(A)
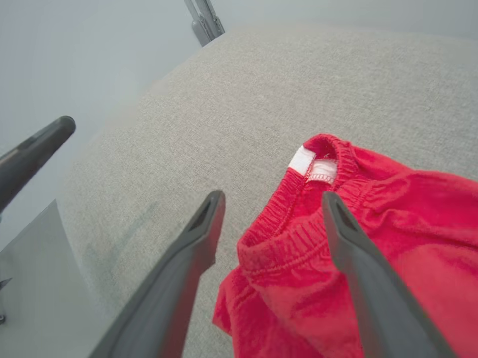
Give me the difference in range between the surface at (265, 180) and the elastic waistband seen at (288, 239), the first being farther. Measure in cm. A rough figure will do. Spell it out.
ten centimetres
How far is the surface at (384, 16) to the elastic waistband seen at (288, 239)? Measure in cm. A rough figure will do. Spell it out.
sixty-five centimetres
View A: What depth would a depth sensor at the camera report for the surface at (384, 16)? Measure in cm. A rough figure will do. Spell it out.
fifty-three centimetres
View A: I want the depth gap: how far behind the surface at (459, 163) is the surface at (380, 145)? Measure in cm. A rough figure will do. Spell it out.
three centimetres
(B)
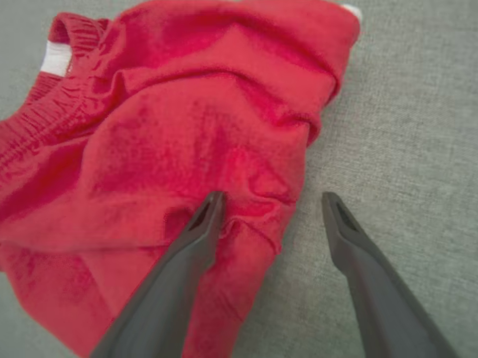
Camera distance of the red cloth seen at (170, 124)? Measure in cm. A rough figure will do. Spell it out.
ten centimetres
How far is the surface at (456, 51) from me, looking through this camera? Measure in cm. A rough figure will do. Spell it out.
eleven centimetres
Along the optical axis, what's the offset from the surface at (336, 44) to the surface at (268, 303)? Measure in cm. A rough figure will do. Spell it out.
two centimetres
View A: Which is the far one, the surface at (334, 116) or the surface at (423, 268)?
the surface at (334, 116)
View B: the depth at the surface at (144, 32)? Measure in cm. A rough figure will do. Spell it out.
eleven centimetres
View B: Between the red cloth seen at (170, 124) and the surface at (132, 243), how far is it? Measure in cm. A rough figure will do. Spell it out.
five centimetres
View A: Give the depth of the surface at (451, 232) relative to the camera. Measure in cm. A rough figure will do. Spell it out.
eleven centimetres
